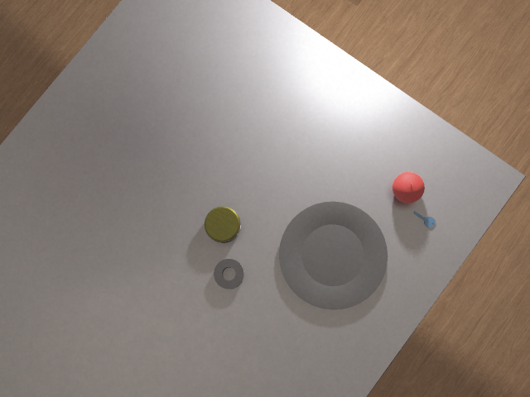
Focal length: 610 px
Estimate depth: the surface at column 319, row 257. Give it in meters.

approximately 1.44 metres

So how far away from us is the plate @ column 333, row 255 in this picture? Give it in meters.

approximately 1.44 metres

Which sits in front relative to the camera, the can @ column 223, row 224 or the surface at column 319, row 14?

the can @ column 223, row 224

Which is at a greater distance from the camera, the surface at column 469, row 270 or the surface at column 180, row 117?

the surface at column 469, row 270

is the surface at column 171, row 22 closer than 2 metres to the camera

yes

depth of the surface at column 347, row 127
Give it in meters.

approximately 1.49 metres

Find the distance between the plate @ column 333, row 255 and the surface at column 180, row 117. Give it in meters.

approximately 0.51 metres

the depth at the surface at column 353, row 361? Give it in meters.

approximately 1.40 metres

